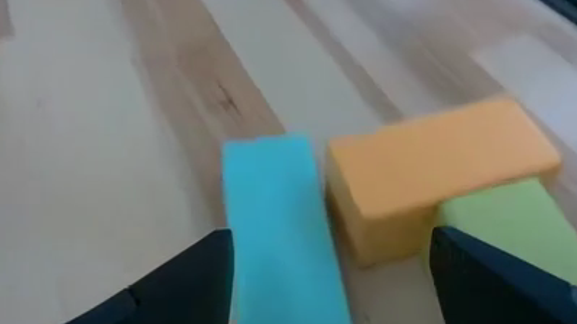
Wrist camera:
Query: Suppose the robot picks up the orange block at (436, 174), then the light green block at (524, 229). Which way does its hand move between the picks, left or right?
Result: Right.
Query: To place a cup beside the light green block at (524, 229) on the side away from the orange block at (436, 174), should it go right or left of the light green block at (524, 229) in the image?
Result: Right.
